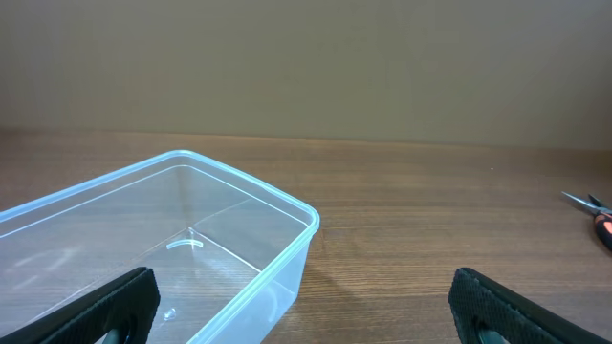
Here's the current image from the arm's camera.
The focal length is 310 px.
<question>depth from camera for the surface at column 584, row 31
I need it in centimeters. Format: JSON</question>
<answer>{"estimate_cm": 57.6}</answer>
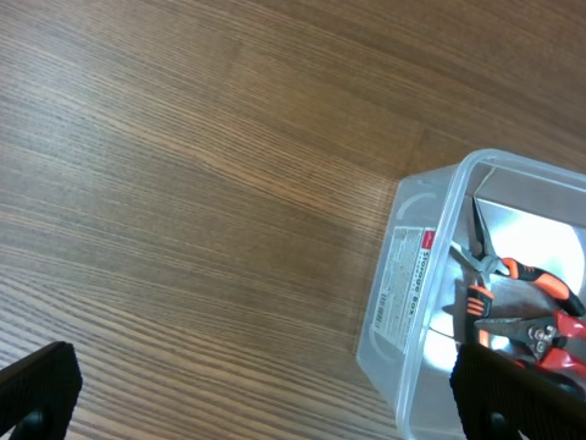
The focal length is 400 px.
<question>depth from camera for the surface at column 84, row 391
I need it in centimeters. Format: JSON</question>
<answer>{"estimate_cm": 28.6}</answer>
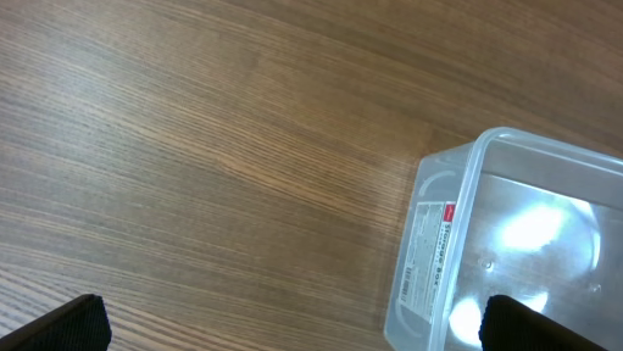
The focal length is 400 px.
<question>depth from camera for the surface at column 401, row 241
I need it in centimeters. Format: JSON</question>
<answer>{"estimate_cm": 33.0}</answer>
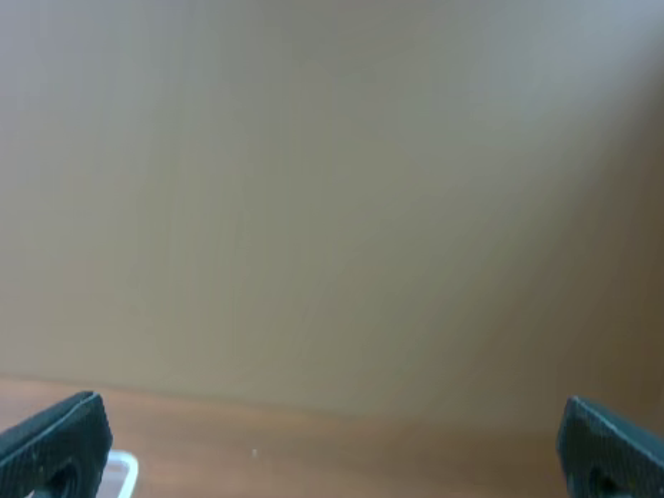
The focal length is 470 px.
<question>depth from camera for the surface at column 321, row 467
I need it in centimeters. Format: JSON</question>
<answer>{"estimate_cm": 55.0}</answer>
